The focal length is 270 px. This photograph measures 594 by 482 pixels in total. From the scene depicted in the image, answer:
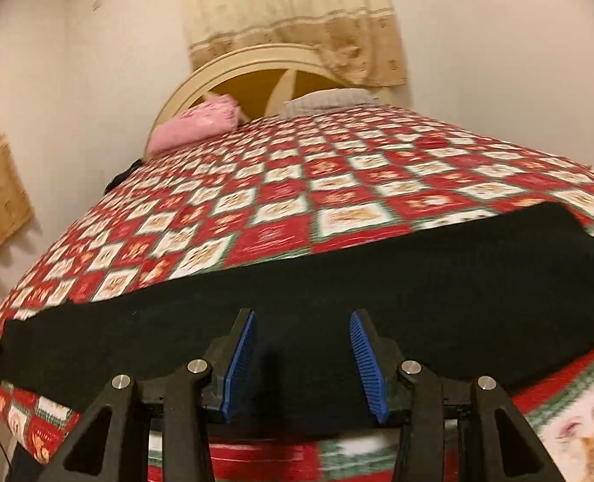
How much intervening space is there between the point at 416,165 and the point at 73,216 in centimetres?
215.4

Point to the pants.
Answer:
[342, 294]

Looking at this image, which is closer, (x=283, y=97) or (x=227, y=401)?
(x=227, y=401)

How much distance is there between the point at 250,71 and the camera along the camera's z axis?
4.937ft

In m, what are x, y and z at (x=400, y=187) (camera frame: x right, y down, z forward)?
(0.155, -0.081, 0.372)

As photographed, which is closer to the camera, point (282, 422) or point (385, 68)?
point (282, 422)

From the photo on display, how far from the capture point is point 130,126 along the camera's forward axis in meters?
1.690

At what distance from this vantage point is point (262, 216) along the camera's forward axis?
38.5 centimetres

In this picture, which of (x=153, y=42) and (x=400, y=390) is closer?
(x=400, y=390)

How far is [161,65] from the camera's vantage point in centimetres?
147.0

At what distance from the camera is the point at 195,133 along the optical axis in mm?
1358

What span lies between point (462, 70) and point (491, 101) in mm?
361

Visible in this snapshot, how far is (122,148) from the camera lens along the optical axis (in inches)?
69.79

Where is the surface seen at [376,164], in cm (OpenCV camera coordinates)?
(16.1, -15.8, 51.3)

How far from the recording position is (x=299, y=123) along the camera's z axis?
117.3 cm

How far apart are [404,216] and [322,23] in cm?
183.5

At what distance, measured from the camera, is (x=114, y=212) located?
0.695 meters

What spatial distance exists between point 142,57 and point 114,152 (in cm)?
83.3
